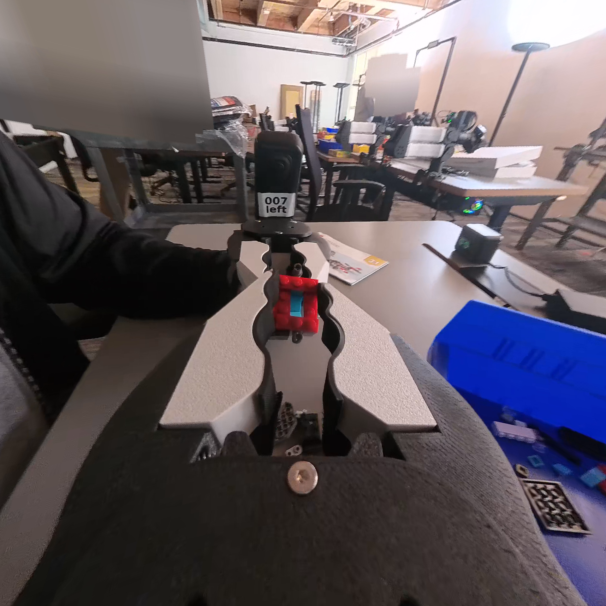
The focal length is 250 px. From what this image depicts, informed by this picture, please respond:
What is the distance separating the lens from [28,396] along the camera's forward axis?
0.822ft

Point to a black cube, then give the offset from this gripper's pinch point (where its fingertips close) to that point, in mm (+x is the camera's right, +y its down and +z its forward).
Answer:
[478, 242], offset (356, -106, 359)

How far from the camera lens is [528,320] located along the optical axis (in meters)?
0.225

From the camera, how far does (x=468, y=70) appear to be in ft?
12.997

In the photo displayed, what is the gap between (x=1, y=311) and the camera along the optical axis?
0.243 metres

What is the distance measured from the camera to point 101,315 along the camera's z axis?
39.8 centimetres

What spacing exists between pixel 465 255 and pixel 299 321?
551mm

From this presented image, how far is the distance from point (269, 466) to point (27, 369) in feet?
1.148

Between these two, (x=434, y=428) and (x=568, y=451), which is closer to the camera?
(x=434, y=428)

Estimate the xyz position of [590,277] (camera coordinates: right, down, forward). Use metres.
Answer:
(2.615, -0.228, 2.311)

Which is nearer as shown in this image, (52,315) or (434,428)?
(434,428)

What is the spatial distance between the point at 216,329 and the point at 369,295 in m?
0.355

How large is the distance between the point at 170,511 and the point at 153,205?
2681mm

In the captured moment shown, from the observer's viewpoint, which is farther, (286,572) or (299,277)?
(299,277)

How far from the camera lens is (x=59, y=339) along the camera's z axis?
31.3cm

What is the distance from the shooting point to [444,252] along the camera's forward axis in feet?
1.870

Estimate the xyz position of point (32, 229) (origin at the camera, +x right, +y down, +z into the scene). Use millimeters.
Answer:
(-294, -80, 277)

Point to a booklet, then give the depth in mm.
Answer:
(354, 265), 494 mm

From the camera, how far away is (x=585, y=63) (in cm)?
277.1
